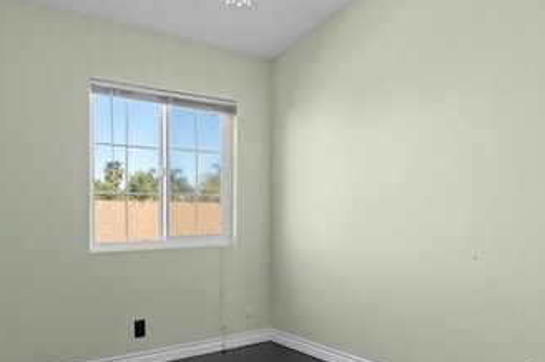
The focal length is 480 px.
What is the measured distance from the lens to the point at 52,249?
9.93ft

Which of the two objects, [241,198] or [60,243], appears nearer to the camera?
[60,243]

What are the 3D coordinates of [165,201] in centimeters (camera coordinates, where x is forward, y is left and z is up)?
(363, 82, -17)

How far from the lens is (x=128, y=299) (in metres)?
3.32

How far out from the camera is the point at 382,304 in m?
3.18

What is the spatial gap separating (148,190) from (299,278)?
1.39 m

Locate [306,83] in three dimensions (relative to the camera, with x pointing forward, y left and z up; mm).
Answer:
(3893, -268, 763)

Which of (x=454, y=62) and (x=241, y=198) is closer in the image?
(x=454, y=62)

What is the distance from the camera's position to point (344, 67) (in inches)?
141

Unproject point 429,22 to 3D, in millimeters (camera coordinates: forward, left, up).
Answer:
(3037, -959, 960)

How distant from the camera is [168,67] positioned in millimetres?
3626

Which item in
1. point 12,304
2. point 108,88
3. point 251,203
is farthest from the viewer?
point 251,203

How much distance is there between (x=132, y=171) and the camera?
11.4 ft

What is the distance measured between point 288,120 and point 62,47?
5.87ft

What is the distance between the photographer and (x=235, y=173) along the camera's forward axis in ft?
13.0

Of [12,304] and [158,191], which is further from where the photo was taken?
[158,191]

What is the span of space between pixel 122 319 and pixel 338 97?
225 cm

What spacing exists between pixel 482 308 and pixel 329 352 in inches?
51.2

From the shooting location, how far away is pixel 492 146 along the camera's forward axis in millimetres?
2663

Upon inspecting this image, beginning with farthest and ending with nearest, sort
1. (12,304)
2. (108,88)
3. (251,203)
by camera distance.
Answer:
(251,203) > (108,88) > (12,304)

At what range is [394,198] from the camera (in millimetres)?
3153

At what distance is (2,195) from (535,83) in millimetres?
3062

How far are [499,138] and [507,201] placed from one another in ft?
1.14
